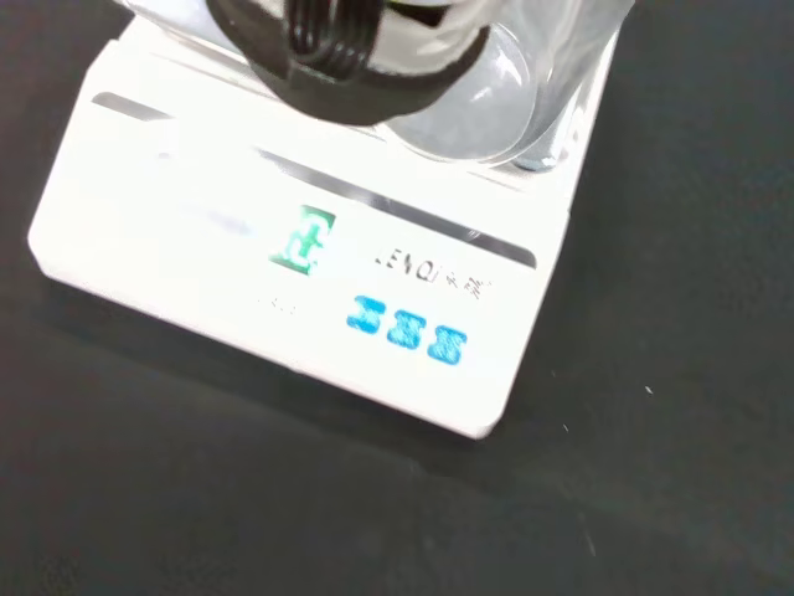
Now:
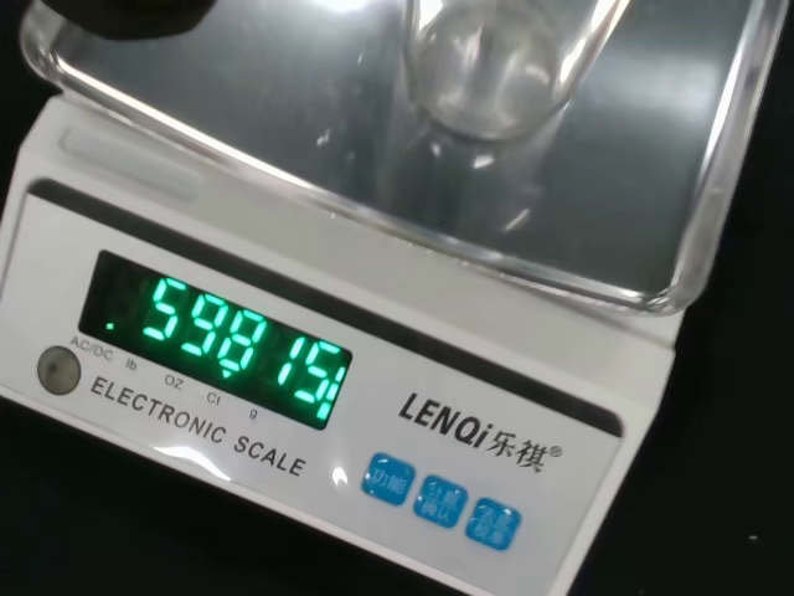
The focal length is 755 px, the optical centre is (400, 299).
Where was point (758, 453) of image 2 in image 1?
[642, 322]
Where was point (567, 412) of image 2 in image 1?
[497, 252]
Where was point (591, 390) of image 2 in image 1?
[513, 235]
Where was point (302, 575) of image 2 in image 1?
[296, 408]
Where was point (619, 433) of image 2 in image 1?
[535, 266]
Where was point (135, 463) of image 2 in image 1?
[159, 326]
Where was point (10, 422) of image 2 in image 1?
[55, 296]
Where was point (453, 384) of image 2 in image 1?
[413, 235]
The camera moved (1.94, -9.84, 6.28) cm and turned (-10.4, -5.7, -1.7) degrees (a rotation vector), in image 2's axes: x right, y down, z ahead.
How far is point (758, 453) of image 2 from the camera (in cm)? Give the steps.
Same point in image 1: (642, 322)
Lens distortion: small
Without the rotation = (642, 322) rotated by (10.4, 5.7, 1.7) degrees = (732, 191)
Shift in y = 191 − 453 = -262 px
Pixels from centre = 191 − 299 = -108 px
Depth = (focal length × move down − pixels from centre × move ahead) ÷ shift = (755 × (-9.84) − (-108) × 6.28) ÷ (-262) = (-7429.2 − (-678.24)) ÷ (-262) = -6750.96 ÷ (-262) = 25.8 cm
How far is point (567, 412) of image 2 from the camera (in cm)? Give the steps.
Same point in image 1: (497, 252)
Lens distortion: small
Without the rotation = (497, 252) rotated by (10.4, 5.7, 1.7) degrees = (582, 113)
Shift in y = 113 − 412 = -299 px
Pixels from centre = 113 − 299 = -186 px
Depth = (focal length × move down − pixels from centre × move ahead) ÷ shift = (755 × (-9.84) − (-186) × 6.28) ÷ (-299) = (-7429.2 − (-1168.08)) ÷ (-299) = -6261.12 ÷ (-299) = 20.9 cm
